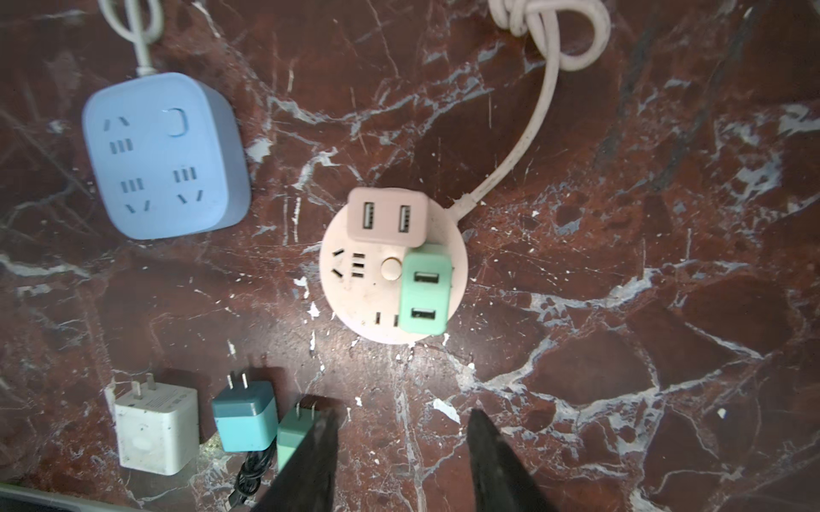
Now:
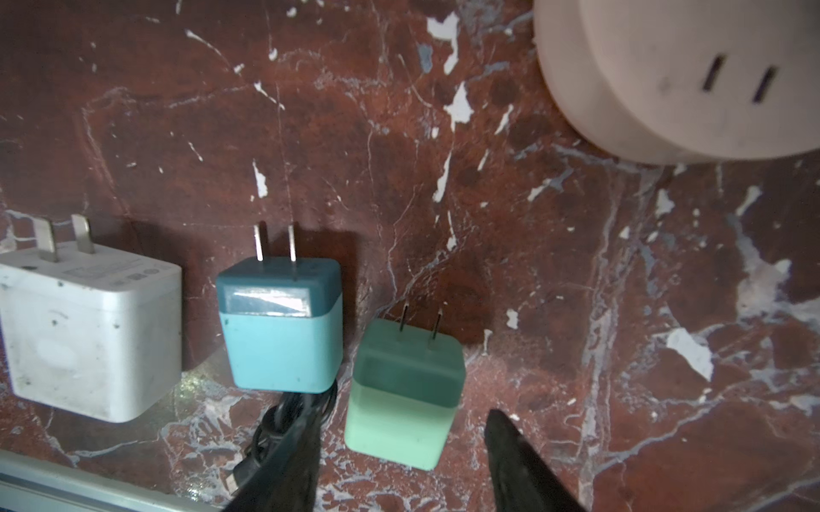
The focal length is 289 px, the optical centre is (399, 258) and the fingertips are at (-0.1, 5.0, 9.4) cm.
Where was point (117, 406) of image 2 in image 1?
[169, 467]
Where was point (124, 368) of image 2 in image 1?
[172, 447]
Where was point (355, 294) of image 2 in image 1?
[282, 395]
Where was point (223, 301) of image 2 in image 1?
[215, 412]
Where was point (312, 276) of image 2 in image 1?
[253, 396]
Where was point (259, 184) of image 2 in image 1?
[231, 349]
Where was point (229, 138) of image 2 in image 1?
[216, 330]
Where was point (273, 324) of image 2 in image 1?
[238, 420]
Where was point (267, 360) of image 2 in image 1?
[237, 438]
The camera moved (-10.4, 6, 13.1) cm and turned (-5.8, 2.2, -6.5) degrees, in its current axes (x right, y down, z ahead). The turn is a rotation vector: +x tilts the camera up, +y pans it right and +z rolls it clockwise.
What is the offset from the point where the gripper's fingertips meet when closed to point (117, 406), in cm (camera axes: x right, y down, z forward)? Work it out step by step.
In image 1: (169, 467)
Lens distortion: small
Corrected for the turn = (169, 467) rotated by (5.8, -2.2, 6.5) degrees = (145, 405)
Parallax in x = 145 − 117 = 28 px
Pixels from centre = 145 − 399 = -254 px
Depth = (focal length × move right − pixels from centre × move ahead) / parallax = (289 × (-10.4) − (-254) × 13.1) / 28 = (-3005.6 − (-3327.4)) / 28 = 321.8 / 28 = 11.5 cm
Right of the camera ≈ -11.3 cm
Down from the camera ≈ 5.5 cm
From the fingertips = (right, down, depth) − fingertips = (-11.3, 5.5, 11.5) − (-0.1, 5.0, 9.4) = (-11.2, 0.5, 2.1) cm
Between the fingers? no
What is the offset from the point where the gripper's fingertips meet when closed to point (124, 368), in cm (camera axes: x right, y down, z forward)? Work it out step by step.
In image 1: (172, 447)
Lens distortion: small
Corrected for the turn = (172, 447) rotated by (5.8, -2.2, 6.5) degrees = (149, 387)
Parallax in x = 149 − 124 = 25 px
Pixels from centre = 149 − 399 = -250 px
Depth = (focal length × move right − pixels from centre × move ahead) / parallax = (289 × (-10.4) − (-250) × 13.1) / 25 = (-3005.6 − (-3275)) / 25 = 269.4 / 25 = 10.8 cm
Right of the camera ≈ -10.3 cm
Down from the camera ≈ 3.9 cm
From the fingertips = (right, down, depth) − fingertips = (-10.3, 3.9, 10.8) − (-0.1, 5.0, 9.4) = (-10.2, -1.1, 1.4) cm
Between the fingers? no
